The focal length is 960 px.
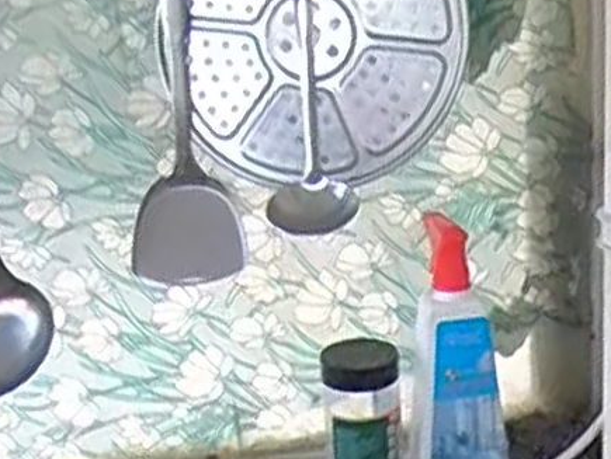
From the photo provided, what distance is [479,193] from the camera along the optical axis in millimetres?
833

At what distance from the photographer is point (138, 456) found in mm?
856

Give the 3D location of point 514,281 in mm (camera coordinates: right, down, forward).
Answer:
(186, 46, 851)

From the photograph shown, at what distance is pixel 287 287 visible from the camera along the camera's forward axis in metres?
0.835

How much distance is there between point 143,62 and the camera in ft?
2.605

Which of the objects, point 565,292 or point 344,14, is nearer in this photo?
point 344,14

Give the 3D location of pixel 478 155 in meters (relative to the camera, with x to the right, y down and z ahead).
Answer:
(0.149, -0.064, 0.825)

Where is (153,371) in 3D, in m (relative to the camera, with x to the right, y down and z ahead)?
(-0.133, 0.124, 0.841)

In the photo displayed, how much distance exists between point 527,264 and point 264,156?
0.838ft

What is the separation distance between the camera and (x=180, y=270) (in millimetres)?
818

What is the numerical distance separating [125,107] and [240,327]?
213mm

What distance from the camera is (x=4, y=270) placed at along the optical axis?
30.86 inches

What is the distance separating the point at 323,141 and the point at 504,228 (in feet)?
0.609

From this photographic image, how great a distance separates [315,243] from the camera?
32.40 inches

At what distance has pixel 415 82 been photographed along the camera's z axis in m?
0.777

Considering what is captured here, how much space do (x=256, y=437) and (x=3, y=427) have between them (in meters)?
0.222

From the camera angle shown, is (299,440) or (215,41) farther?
(299,440)

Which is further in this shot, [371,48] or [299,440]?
[299,440]

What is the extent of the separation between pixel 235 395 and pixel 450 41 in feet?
1.176

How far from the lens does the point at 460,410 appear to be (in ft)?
2.554

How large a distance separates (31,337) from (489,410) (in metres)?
0.370
